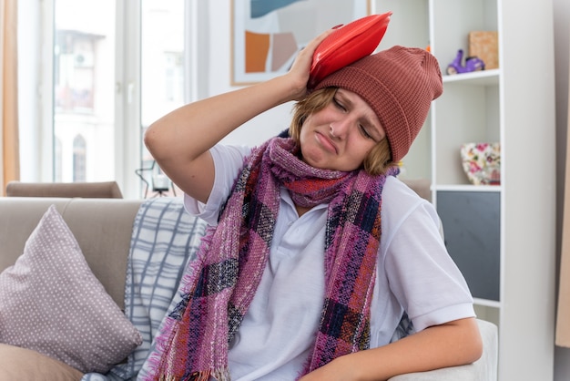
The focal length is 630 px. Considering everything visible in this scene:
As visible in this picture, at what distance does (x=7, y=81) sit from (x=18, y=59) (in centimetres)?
30

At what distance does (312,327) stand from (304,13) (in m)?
2.61

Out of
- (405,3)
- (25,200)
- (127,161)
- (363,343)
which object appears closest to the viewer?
(363,343)

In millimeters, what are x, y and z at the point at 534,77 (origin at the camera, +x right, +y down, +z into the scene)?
(920, -415, 2311)

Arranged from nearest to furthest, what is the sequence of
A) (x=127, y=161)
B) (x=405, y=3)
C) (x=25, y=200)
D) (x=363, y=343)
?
(x=363, y=343), (x=25, y=200), (x=405, y=3), (x=127, y=161)

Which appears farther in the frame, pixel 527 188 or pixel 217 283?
pixel 527 188

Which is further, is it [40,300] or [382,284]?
[40,300]

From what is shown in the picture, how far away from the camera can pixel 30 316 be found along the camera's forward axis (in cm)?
185

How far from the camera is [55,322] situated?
1838 mm

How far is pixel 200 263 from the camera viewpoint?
138 cm

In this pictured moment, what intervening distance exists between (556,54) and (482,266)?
0.90 m

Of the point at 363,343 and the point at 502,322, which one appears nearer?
the point at 363,343

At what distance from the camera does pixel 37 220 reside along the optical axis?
2.12 m

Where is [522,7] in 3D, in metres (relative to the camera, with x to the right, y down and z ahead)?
(0.86, -0.66, 2.27)

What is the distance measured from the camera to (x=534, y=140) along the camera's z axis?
91.1 inches

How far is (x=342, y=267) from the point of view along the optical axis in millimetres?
1207

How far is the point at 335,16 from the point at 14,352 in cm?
241

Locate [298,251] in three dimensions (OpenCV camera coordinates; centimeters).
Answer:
(3, 13, 131)

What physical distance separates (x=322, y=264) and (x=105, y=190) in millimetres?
1314

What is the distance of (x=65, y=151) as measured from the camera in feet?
14.5

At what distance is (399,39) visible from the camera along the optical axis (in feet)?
9.10

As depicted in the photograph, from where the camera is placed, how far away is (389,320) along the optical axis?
1293mm

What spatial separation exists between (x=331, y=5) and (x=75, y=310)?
2.26 meters
